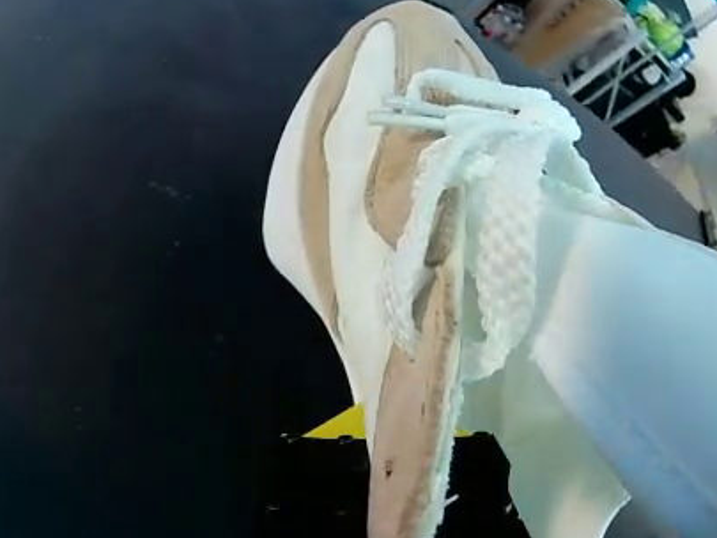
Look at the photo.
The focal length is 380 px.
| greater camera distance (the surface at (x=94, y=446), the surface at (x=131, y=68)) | The surface at (x=131, y=68) |
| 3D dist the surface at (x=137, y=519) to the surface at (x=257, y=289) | 6.4 inches |
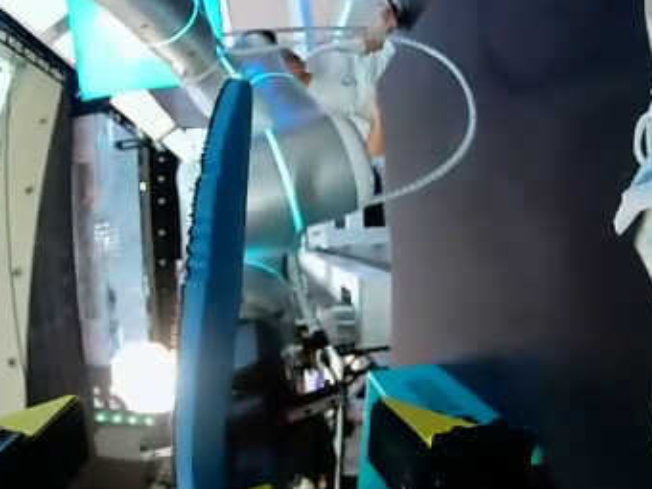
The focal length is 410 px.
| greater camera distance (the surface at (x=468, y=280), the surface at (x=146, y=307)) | The surface at (x=146, y=307) |
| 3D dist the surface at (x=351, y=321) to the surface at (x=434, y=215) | 79.5 inches |
